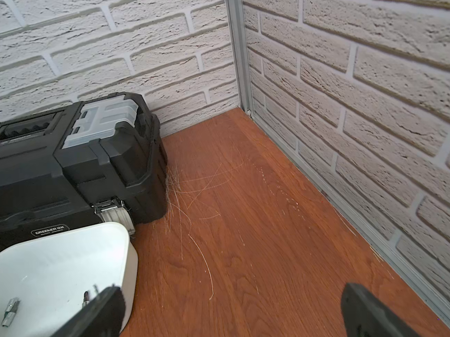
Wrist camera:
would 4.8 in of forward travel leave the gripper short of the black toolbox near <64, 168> yes
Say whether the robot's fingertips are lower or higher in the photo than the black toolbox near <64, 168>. lower
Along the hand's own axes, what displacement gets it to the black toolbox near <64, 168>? left 25.1 cm, down 6.5 cm, forward 23.9 cm
